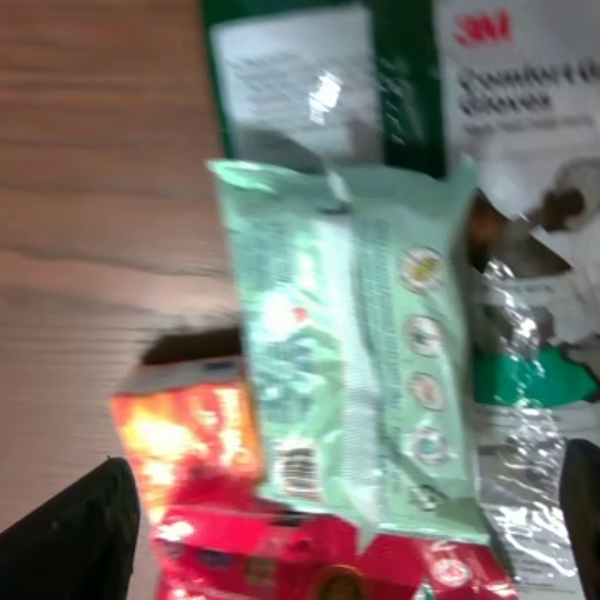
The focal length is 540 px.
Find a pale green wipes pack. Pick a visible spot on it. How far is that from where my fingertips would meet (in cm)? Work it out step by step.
Where the fingertips would meet: at (333, 496), depth ≈ 9.5 cm
Pale green wipes pack: at (345, 235), depth ≈ 15.5 cm
Forward = object depth - fingertip depth = 15.5 - 9.5 = 6.0 cm
Right of the fingertips ≈ 0.3 cm
Down from the fingertips ≈ -5.2 cm
Total distance = √(forward² + right² + down²) = √(6.0² + 0.3² + (-5.2)²) = 7.9 cm
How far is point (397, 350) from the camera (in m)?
0.162
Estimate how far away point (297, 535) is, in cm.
21.0
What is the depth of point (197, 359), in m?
0.218
